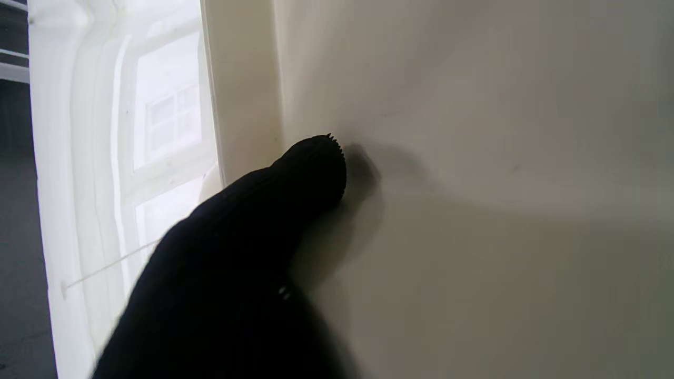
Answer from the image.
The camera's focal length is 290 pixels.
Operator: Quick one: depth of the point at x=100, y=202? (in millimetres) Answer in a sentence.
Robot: From the viewpoint of this photo, the point at x=100, y=202 is 419mm away.
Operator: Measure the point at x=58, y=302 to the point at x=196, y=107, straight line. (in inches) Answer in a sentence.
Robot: The point at x=58, y=302 and the point at x=196, y=107 are 15.2in apart.
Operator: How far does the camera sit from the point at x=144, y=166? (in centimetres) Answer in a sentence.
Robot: The z-distance from the camera to the point at x=144, y=166 is 38.9cm.
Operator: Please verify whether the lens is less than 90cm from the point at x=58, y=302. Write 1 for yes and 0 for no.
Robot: 1
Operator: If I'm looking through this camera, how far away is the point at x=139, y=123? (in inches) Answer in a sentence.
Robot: From the lens, the point at x=139, y=123 is about 16.5in away.
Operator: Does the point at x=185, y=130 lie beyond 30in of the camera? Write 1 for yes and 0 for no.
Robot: 0
